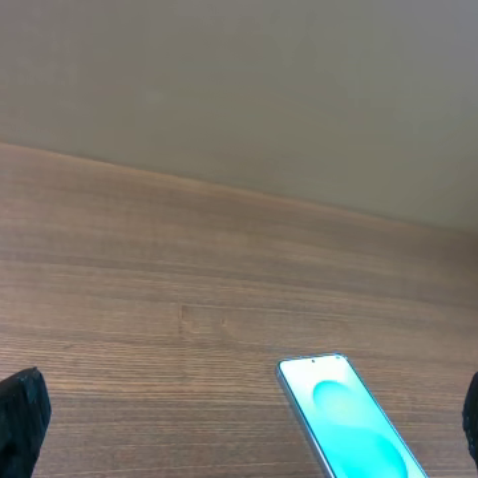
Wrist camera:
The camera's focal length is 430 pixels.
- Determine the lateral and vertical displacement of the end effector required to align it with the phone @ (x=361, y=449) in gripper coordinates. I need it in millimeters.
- right: 70 millimeters, down: 192 millimeters
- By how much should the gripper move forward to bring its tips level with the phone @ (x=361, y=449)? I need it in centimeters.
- approx. 13.5 centimeters
